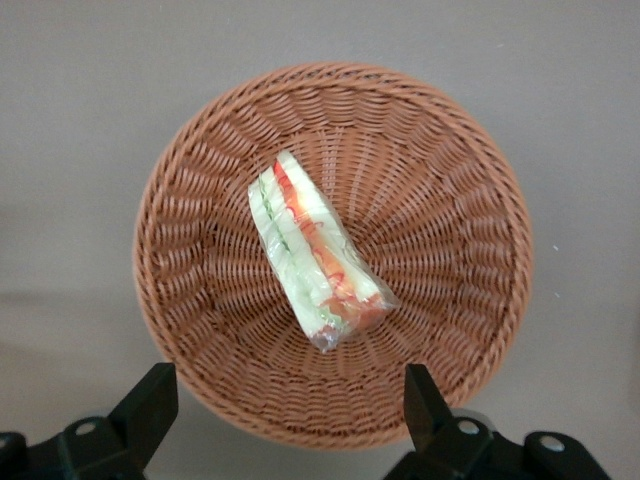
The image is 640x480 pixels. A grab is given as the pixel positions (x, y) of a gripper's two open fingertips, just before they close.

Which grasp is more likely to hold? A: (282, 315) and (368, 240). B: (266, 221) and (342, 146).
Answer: A

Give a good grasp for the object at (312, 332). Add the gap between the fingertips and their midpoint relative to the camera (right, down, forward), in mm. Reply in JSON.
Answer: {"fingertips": [[276, 310], [368, 232]], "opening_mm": 74, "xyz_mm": [-1, 16, 234]}

